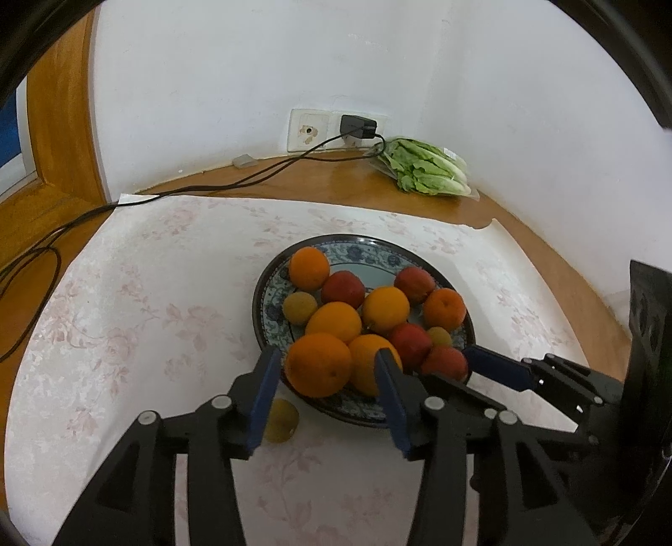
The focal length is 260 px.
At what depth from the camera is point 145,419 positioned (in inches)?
2.38

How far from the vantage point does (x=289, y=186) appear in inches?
13.93

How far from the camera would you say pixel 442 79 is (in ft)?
1.555

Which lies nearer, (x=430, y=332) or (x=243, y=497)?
(x=243, y=497)

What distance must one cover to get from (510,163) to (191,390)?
72.9 cm

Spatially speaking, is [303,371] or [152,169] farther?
[152,169]

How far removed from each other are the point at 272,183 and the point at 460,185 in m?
0.342

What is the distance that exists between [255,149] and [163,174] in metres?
0.168

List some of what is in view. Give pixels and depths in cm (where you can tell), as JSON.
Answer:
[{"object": "wall socket", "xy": [308, 140], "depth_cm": 44.6}, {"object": "small yellow fruit", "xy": [280, 420], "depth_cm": 12.1}, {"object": "black cable", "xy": [210, 189]}, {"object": "blue patterned plate", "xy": [269, 303], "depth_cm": 18.0}, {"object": "big orange", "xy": [318, 364], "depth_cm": 12.3}]

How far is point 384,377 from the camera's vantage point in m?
0.097

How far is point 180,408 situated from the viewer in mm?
127

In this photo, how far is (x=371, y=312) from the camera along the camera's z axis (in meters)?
0.175

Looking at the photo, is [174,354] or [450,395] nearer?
[450,395]

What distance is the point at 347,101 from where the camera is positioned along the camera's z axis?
437 mm

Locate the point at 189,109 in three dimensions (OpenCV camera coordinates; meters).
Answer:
(-0.201, -0.262, 0.273)

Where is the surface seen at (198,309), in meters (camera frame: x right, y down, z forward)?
(-0.097, 0.017, 0.179)

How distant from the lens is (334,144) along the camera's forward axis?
1.615 ft

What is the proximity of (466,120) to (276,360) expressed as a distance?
0.720 metres
